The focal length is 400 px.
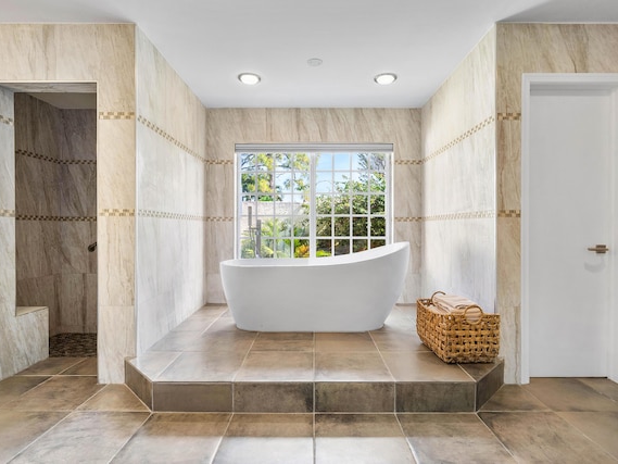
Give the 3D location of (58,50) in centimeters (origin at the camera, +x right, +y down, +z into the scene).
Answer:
(-163, -118, 260)

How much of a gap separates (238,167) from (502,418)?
3.52 meters

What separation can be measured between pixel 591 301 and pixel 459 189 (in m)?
1.20

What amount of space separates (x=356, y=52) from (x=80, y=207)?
3.01 m

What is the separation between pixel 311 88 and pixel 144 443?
314 cm

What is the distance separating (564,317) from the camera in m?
2.70

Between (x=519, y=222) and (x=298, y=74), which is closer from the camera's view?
(x=519, y=222)

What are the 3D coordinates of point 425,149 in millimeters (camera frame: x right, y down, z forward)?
(1254, -892, 4364)

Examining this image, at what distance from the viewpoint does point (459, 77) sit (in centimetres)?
326

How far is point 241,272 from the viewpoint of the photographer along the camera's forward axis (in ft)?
10.4

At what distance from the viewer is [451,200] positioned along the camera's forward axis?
3548mm

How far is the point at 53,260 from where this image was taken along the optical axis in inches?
155

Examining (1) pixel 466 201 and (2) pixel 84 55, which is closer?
(2) pixel 84 55

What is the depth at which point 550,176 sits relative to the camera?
2.69 meters

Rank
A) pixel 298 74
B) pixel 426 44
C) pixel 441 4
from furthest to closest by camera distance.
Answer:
pixel 298 74 > pixel 426 44 > pixel 441 4

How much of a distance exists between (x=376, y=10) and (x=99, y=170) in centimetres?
201

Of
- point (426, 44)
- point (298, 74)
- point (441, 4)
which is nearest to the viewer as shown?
point (441, 4)

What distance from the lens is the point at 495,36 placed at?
8.62 feet

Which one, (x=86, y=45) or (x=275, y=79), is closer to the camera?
(x=86, y=45)

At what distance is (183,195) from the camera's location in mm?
3641

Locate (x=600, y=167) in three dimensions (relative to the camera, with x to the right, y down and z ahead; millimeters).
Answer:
(1939, -427, 2703)

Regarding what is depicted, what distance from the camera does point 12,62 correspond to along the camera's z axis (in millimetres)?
2606

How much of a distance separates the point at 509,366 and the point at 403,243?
1265 mm
